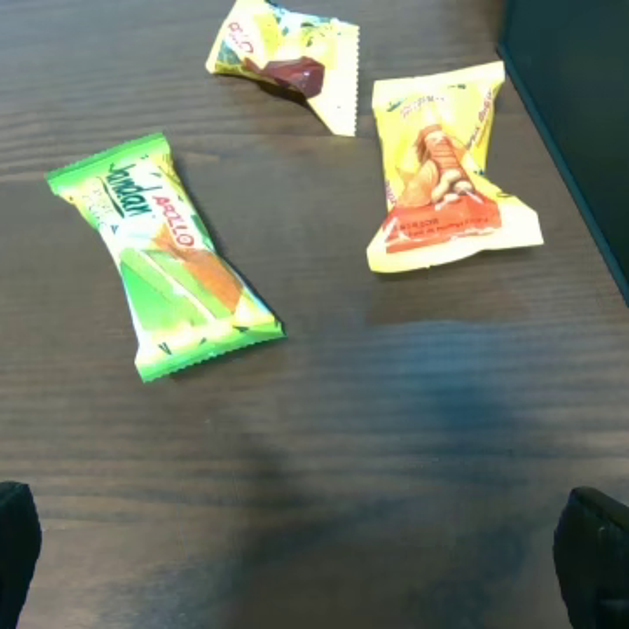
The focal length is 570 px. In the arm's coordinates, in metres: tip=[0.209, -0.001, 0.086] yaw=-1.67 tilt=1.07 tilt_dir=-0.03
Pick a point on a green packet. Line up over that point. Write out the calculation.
Green packet: pixel (201, 315)
Where the gripper would land: (324, 603)
Gap right in the image ≈ -0.043 m
Gap up in the image ≈ 0.094 m
Image right, in the arm's axes = (cos(yaw), sin(yaw)) = (cos(-1.67), sin(-1.67)) = (-0.099, -0.995)
Image up, in the arm's axes = (-sin(yaw), cos(yaw)) = (0.995, -0.099)
Move = gap right · image right + gap up · image up = -0.043 · (-0.099, -0.995) + 0.094 · (0.995, -0.099) = (0.098, 0.033) m
Goal = tip + move = (0.209, -0.001) + (0.098, 0.033) = (0.307, 0.032) m
Distance to move = √(0.098² + 0.033²) = 0.103 m
Lined up already (within 0.02 m)? 0.103 ≥ 0.02, so no
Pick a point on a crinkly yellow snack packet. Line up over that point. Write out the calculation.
Crinkly yellow snack packet: pixel (290, 49)
Where the gripper would land: (324, 603)
Gap right in the image ≈ -0.009 m
Gap up in the image ≈ 0.250 m
Image right, in the arm's axes = (cos(yaw), sin(yaw)) = (cos(-1.67), sin(-1.67)) = (-0.099, -0.995)
Image up, in the arm's axes = (-sin(yaw), cos(yaw)) = (0.995, -0.099)
Move = gap right · image right + gap up · image up = -0.009 · (-0.099, -0.995) + 0.250 · (0.995, -0.099) = (0.250, -0.016) m
Goal = tip + move = (0.209, -0.001) + (0.250, -0.016) = (0.459, -0.017) m
Distance to move = √(0.250² + (-0.016)²) = 0.251 m
Lined up already (within 0.02 m)? 0.251 ≥ 0.02, so no
